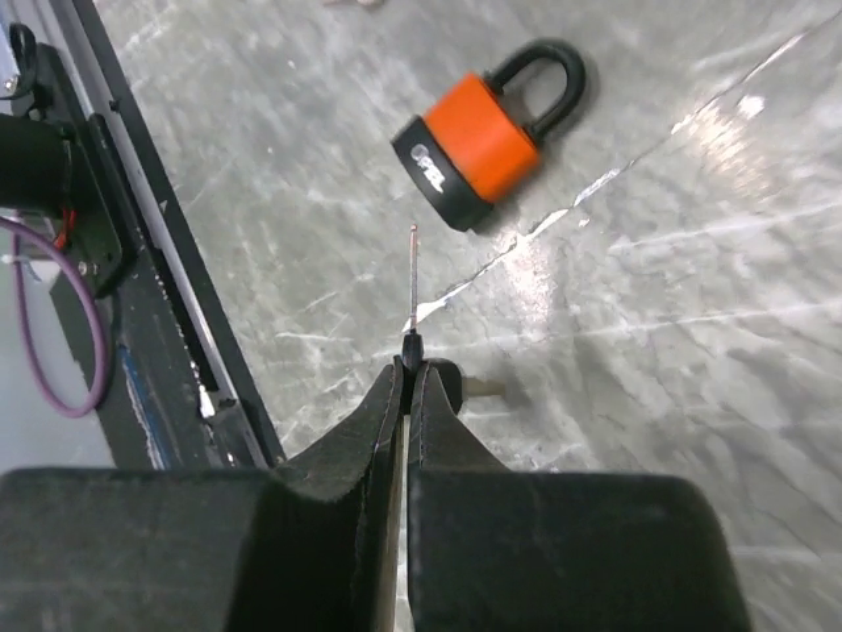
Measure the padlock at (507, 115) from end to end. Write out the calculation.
Real span: about 7.2 cm
Endpoints: (422, 192), (578, 53)
Apparent span = sqrt((578 - 422)^2 + (192 - 53)^2) = 209 px
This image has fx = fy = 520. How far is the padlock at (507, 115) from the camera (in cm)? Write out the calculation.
Depth = focal length * real span / apparent span = 520 * 7.2 / 209 = 17.9 cm
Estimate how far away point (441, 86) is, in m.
0.22
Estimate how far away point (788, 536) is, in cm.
15.9
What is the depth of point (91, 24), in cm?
37.3
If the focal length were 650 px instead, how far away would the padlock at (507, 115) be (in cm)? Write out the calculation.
Depth = focal length * real span / apparent span = 650 * 7.2 / 209 = 22.4 cm
